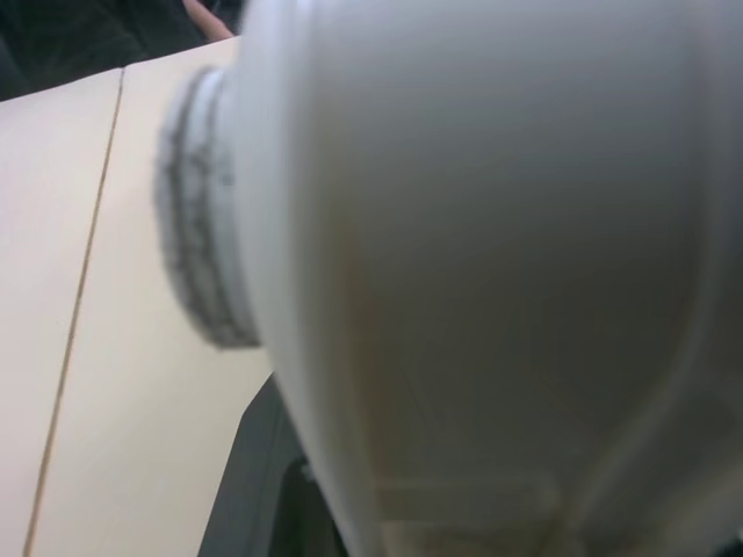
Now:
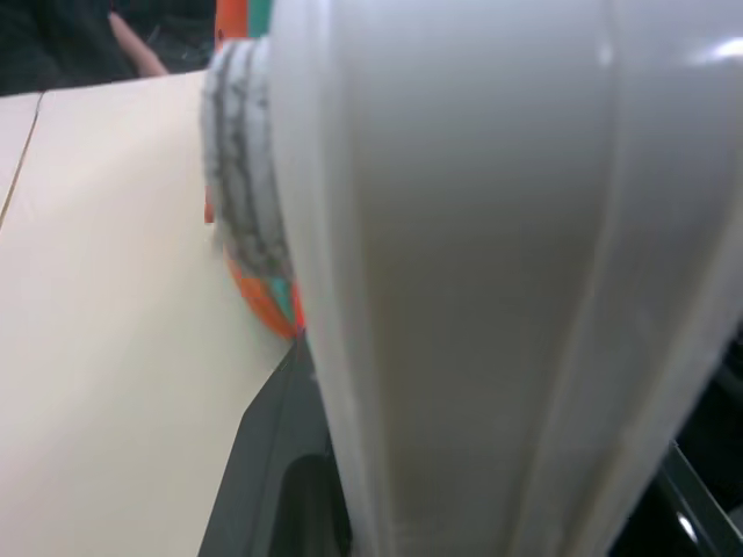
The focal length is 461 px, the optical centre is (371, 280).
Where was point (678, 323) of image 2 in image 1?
out of view
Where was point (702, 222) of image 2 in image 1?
out of view
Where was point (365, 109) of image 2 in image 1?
out of view
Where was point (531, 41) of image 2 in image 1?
out of view
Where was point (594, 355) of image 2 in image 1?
out of view
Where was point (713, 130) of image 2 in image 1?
out of view
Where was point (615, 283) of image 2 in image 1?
out of view
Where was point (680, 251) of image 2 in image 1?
out of view
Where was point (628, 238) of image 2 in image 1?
out of view
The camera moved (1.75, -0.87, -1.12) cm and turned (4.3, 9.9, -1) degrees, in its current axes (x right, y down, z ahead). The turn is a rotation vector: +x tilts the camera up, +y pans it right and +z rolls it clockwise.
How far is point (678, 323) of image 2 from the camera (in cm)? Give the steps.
Match in image 1: out of view, so can't triangulate
Depth ≈ 5.3 cm
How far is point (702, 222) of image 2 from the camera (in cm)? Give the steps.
Match in image 1: out of view, so can't triangulate
Depth ≈ 4.8 cm
